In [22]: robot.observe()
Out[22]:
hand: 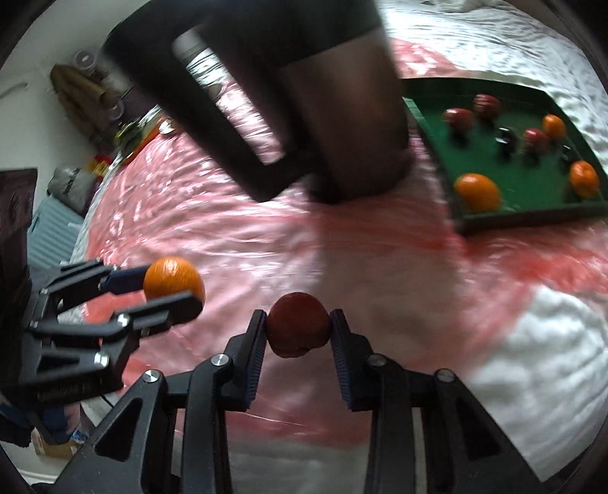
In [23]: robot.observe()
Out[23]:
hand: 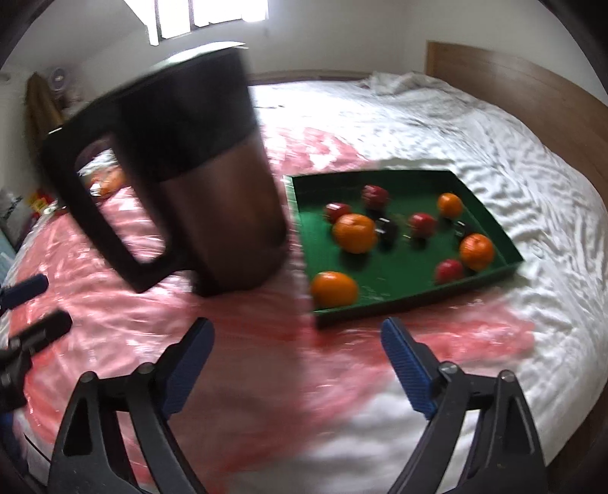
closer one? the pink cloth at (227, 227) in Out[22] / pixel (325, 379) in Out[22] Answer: The nearer one is pixel (325, 379) in Out[22].
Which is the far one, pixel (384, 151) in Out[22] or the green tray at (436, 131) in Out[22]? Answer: The green tray at (436, 131) in Out[22] is farther.
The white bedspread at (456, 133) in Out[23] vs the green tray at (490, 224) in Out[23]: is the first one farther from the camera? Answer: yes
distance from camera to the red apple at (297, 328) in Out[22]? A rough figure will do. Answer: Looks like 10 cm.
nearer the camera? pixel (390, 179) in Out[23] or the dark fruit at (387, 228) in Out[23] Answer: The dark fruit at (387, 228) in Out[23], it seems.
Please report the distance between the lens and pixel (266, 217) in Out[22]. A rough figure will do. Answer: I'd say 23 cm.
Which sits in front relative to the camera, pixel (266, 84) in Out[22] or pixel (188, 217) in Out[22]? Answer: The nearer one is pixel (266, 84) in Out[22].
